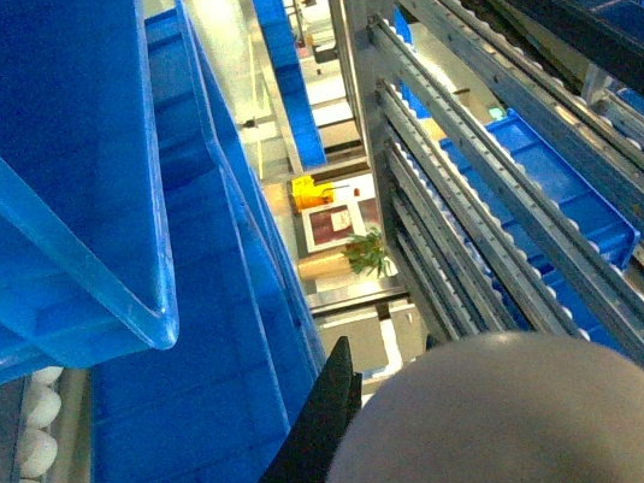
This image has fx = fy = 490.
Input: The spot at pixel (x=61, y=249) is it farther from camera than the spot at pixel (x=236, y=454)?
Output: no
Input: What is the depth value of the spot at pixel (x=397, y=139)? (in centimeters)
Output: 108.6 centimeters
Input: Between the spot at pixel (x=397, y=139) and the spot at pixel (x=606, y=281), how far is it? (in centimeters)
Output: 69.2 centimeters
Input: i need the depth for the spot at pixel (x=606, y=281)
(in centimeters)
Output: 45.8 centimeters
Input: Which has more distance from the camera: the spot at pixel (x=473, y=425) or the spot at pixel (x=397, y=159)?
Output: the spot at pixel (x=397, y=159)
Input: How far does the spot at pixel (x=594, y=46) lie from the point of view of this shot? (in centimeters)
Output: 38.6 centimeters
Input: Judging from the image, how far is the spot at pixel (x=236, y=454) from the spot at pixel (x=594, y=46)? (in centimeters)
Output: 43.8 centimeters
